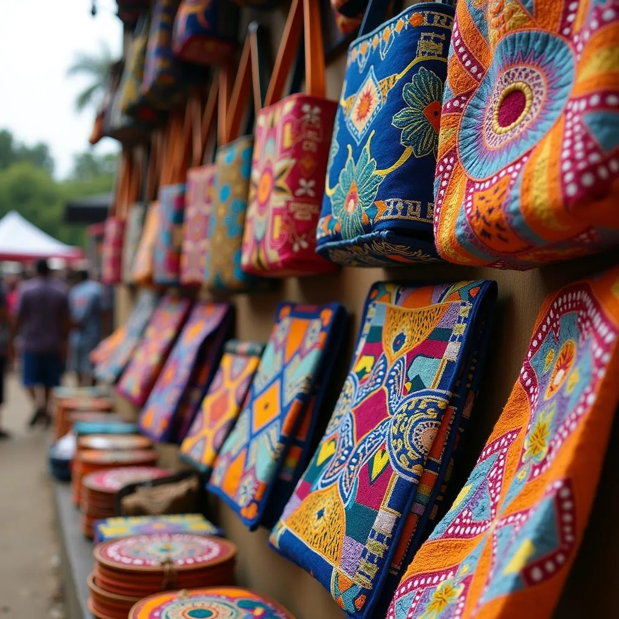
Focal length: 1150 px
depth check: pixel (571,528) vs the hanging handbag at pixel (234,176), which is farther The hanging handbag at pixel (234,176).
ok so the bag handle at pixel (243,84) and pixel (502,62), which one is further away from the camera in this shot The bag handle at pixel (243,84).
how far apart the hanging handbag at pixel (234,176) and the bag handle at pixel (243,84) ~22 centimetres.
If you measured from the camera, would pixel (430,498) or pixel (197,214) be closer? Pixel (430,498).
